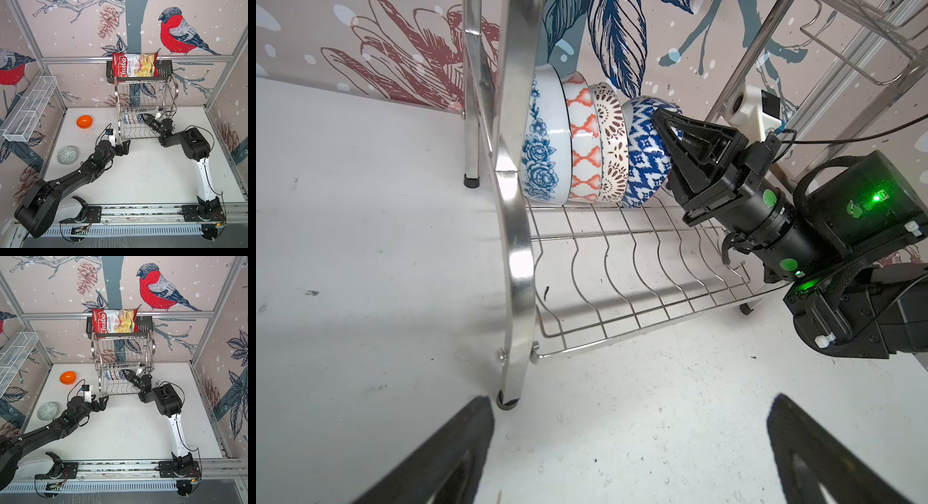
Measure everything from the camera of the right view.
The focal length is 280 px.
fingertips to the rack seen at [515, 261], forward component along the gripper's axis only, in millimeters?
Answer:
52
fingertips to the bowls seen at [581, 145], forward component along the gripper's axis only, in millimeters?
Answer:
183
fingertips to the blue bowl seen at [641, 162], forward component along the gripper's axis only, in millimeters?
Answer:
207
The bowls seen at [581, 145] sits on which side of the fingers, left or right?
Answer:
left
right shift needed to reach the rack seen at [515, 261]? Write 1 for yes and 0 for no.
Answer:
0
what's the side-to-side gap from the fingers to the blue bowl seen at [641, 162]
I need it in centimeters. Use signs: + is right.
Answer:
+1.6
